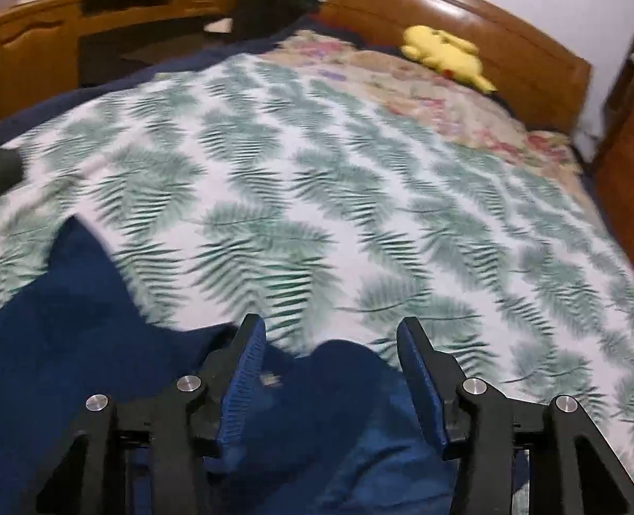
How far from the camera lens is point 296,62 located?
977 mm

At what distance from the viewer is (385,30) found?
4.273 feet

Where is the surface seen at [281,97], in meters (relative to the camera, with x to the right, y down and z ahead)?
(-0.085, -0.368, 0.681)

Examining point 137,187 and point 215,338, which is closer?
point 215,338

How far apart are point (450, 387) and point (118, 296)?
26.5 cm

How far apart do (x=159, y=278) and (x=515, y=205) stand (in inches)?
26.04

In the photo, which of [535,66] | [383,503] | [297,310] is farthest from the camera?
[535,66]

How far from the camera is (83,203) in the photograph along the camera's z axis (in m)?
0.33

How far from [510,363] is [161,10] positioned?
1648 millimetres

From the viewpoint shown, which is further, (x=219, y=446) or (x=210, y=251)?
(x=210, y=251)

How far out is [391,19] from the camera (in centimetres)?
127.0

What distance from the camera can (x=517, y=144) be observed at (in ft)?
3.19

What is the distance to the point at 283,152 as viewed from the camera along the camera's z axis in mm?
517

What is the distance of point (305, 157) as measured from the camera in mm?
524

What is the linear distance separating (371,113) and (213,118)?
41.9cm

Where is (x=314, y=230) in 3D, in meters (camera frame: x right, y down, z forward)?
(-0.003, -0.034, 0.407)

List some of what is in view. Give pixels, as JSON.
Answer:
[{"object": "navy garment", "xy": [49, 338]}]

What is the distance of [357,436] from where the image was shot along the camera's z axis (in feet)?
0.78
